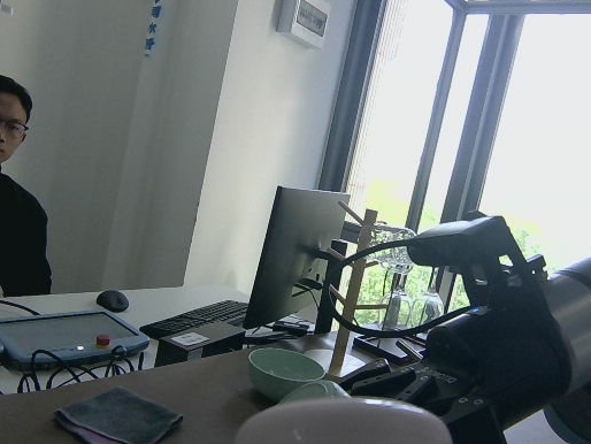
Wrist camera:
### What's the depth to the spot at pixel [380, 27] (feet)? Round it. Reply in plain English.
Close to 11 ft.

### Measured from the camera, is the spot at pixel [320, 1] farther than the spot at pixel [13, 298]?
Yep.

### Give me the range from the camera to the spot at pixel [246, 161]. Answer in feet. Round it. Reply in plain English.
It's roughly 9 ft from the lens.

